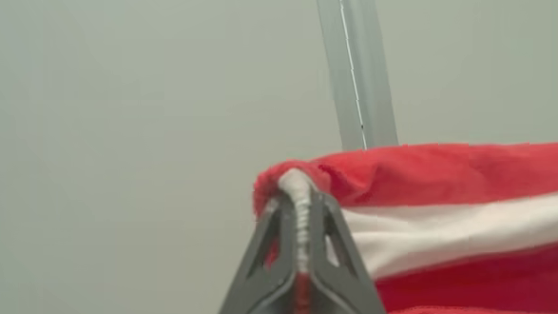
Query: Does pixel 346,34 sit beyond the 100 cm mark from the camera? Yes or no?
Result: No
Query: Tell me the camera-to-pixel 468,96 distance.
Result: It's about 59.7 cm away.
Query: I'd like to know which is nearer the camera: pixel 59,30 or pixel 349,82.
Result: Pretty sure it's pixel 59,30.
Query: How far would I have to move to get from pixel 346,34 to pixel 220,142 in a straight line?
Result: roughly 19.9 cm
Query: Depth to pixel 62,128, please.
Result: 45.2 cm.
